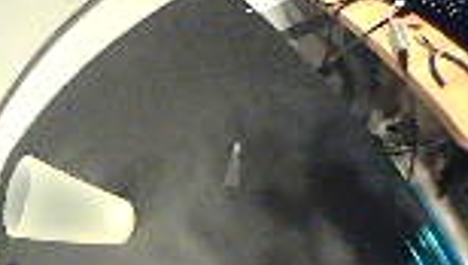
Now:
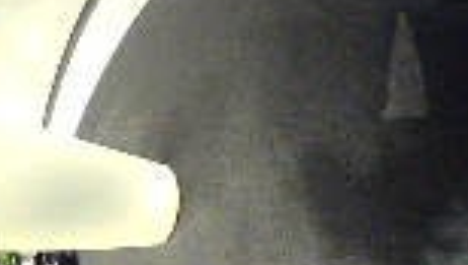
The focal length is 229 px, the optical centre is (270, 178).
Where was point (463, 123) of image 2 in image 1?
[249, 186]
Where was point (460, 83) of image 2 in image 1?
[251, 172]
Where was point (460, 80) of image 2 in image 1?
[251, 171]
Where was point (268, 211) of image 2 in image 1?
[182, 220]
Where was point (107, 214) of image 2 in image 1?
[105, 223]
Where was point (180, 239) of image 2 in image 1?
[135, 239]
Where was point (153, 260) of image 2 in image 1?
[114, 255]
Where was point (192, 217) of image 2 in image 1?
[143, 227]
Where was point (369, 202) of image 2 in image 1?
[217, 214]
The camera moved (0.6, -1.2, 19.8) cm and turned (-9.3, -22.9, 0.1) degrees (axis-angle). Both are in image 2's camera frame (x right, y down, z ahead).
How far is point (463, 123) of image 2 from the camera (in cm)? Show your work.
Match in image 1: (249, 186)
Lens distortion: too large to triangulate
Depth ≈ 7.7 cm
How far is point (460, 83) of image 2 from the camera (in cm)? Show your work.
Match in image 1: (251, 172)
Lens distortion: too large to triangulate
Depth ≈ 7.8 cm
